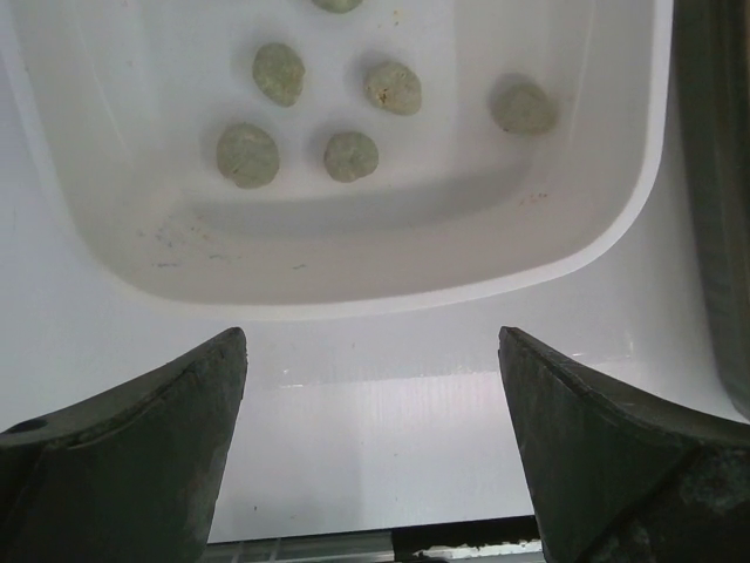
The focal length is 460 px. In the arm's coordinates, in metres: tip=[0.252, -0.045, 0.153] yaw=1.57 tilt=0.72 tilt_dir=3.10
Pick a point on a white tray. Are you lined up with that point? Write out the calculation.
White tray: at (470, 211)
Where the gripper would land, going straight down: (368, 302)
Offset right in the picture ~ 0.064 m
Offset up in the picture ~ 0.040 m
Picture right, in the arm's axes = (cos(yaw), sin(yaw)) = (cos(1.57), sin(1.57)) = (0.001, 1.000)
Picture up, in the arm's axes = (-sin(yaw), cos(yaw)) = (-1.000, 0.001)
Move = offset right * picture right + offset up * picture up = 0.064 * (0.001, 1.000) + 0.040 * (-1.000, 0.001) = (-0.040, 0.064) m
Goal = tip + move = (0.252, -0.045) + (-0.040, 0.064) = (0.212, 0.019) m
Distance to move = sqrt((-0.040)**2 + 0.064**2) = 0.075 m
Lined up (within 0.02 m)? 0.075 >= 0.02, so no
